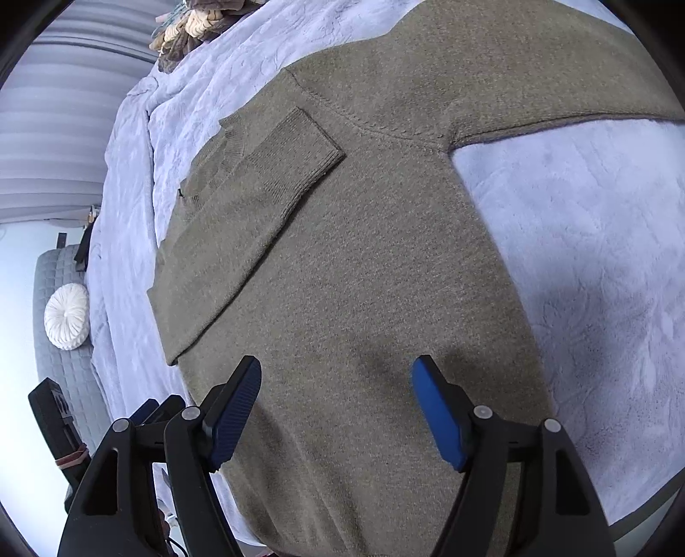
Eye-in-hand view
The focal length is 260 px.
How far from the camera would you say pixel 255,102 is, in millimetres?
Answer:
Looking through the camera, pixel 255,102 is about 224 millimetres away.
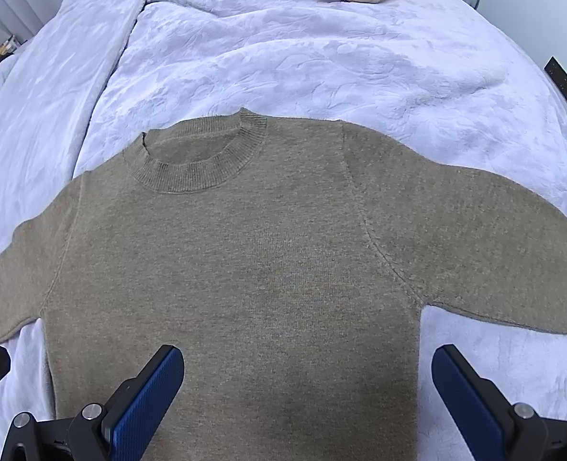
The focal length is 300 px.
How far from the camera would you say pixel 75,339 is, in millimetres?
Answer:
Looking through the camera, pixel 75,339 is about 262 millimetres away.
